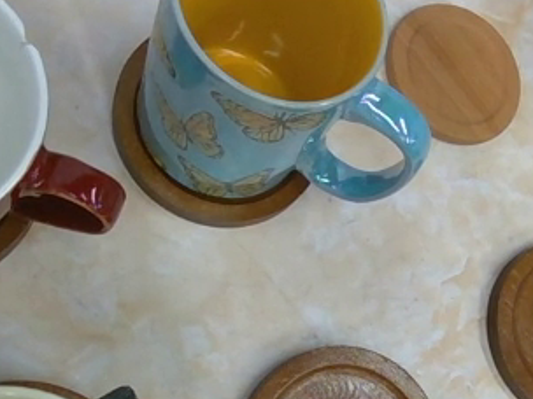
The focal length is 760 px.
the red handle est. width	4 cm
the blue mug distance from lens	36 cm
